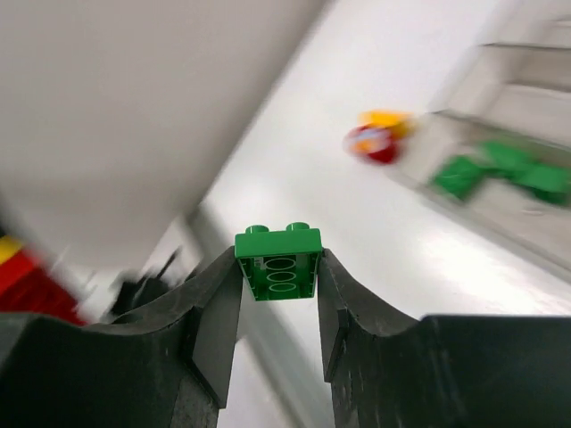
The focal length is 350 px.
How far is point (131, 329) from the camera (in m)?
0.063
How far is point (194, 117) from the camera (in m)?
0.740
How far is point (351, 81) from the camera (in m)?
0.544
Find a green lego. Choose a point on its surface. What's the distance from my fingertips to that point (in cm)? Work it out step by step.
Where the fingertips would meet: at (279, 256), depth ≈ 14.9 cm
Green lego: at (459, 177), depth ≈ 35.1 cm
Ahead = object depth - fingertip depth = 35.1 - 14.9 = 20.2 cm
Right of the fingertips ≈ 17.3 cm
Down from the fingertips ≈ -5.3 cm
Straight-line distance = sqrt(ahead^2 + right^2 + down^2) = sqrt(20.2^2 + 17.3^2 + (-5.3)^2) = 27.1 cm
